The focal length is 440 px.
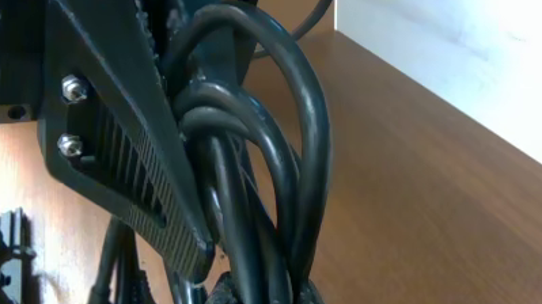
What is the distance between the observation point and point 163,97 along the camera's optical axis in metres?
0.109

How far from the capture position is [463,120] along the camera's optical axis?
78.3cm

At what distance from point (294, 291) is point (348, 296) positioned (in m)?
0.463

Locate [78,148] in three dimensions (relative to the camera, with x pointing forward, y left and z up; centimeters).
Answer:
(13.2, 5.7, 0.1)

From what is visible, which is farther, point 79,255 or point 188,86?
point 79,255

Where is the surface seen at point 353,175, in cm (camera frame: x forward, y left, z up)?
(68.6, -12.9, -3.7)

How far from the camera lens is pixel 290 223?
88 millimetres

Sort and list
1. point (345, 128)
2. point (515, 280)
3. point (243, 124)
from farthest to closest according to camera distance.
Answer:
point (345, 128) > point (515, 280) > point (243, 124)

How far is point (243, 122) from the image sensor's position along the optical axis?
9.8 cm

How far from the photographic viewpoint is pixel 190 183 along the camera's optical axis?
0.333ft

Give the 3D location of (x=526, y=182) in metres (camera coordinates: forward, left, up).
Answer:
(0.647, -0.380, -0.045)

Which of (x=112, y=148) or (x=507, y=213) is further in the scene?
(x=507, y=213)

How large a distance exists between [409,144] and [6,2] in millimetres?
696

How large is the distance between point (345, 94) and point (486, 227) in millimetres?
387

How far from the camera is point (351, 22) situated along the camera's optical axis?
1060 millimetres

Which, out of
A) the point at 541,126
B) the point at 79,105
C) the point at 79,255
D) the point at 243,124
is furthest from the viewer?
the point at 541,126

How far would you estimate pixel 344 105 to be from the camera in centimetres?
84.9

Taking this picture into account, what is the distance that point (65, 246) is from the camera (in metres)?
0.608

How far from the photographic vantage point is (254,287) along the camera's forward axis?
0.082 m

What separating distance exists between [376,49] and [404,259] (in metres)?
0.577

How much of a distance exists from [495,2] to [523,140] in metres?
0.224

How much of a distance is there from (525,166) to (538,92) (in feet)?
0.376

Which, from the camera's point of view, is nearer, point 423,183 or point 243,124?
point 243,124
